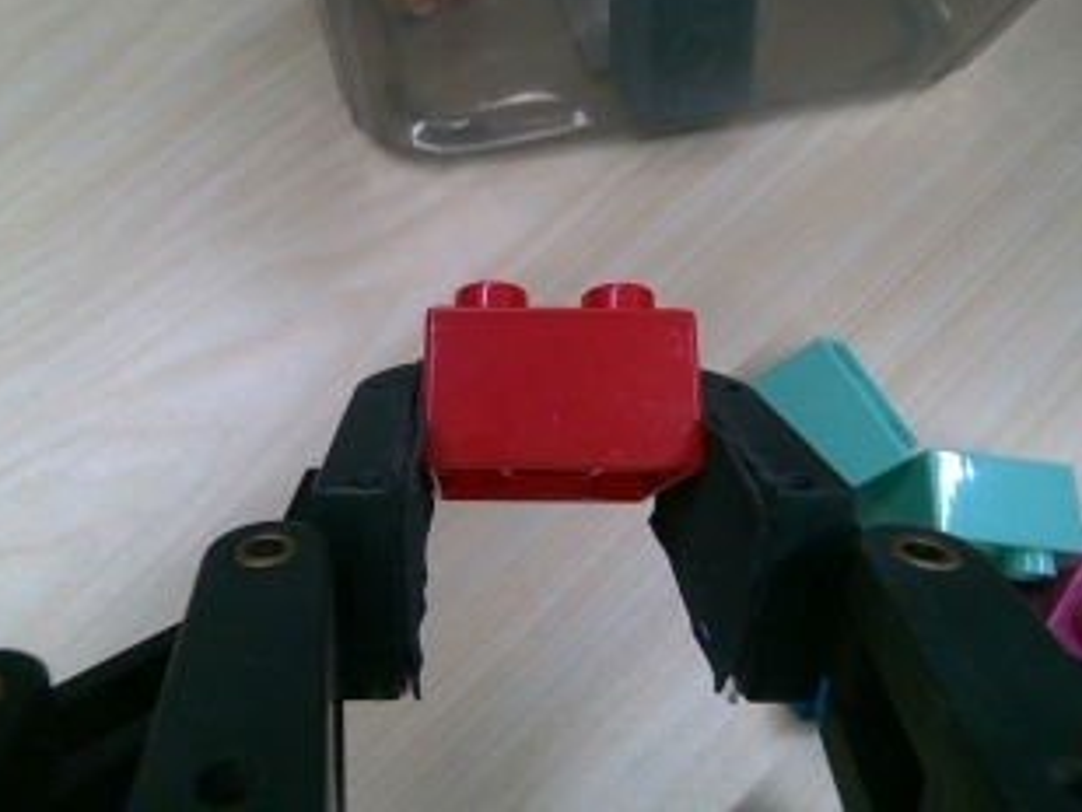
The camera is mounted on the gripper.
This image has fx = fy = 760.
How long is the red two-stud brick? No need to be exact.
Answer:
3 cm.
Does the red two-stud brick have a width larger than 1.1 cm? Reply YES or NO.
Answer:
YES.
